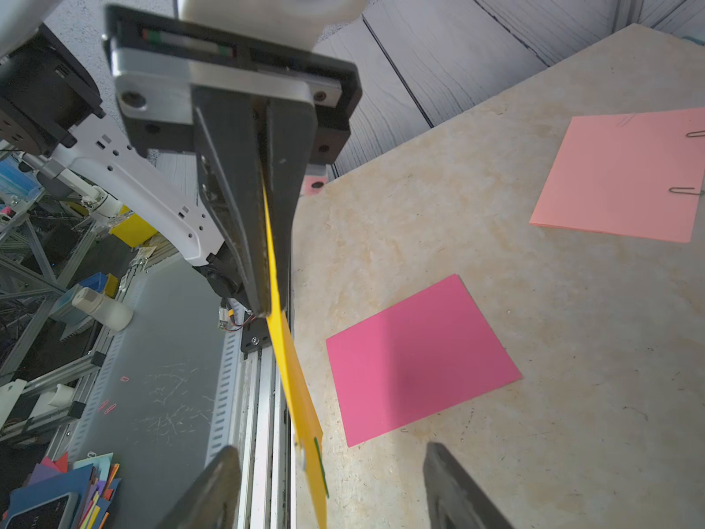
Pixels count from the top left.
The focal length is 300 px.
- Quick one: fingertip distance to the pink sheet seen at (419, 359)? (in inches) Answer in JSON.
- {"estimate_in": 11.7}
